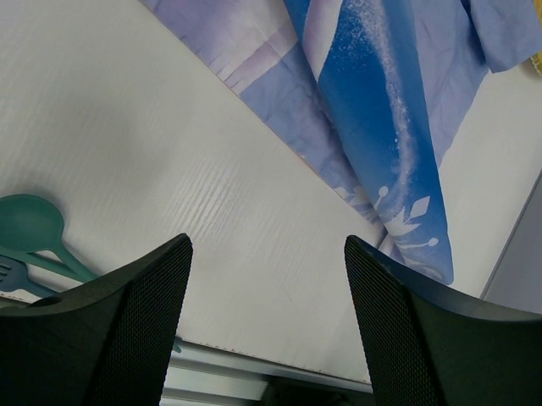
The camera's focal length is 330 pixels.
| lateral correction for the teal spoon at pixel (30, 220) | Left |
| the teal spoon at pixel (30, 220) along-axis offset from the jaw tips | 1.8 in |
